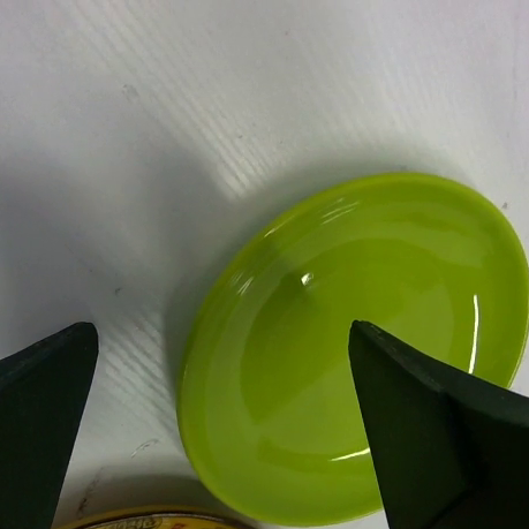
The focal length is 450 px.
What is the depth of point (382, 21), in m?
0.143
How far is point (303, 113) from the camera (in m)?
0.145
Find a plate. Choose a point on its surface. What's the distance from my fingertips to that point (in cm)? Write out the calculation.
Where the fingertips would meet: at (220, 332), depth ~ 14.9 cm
Plate: at (405, 252), depth ~ 16.7 cm
Forward = object depth - fingertip depth = 16.7 - 14.9 = 1.8 cm
Right of the fingertips ~ 6.8 cm
Down from the fingertips ~ -2.7 cm
Total distance = sqrt(forward**2 + right**2 + down**2) = sqrt(1.8**2 + 6.8**2 + (-2.7)**2) = 7.5 cm
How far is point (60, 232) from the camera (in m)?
0.135
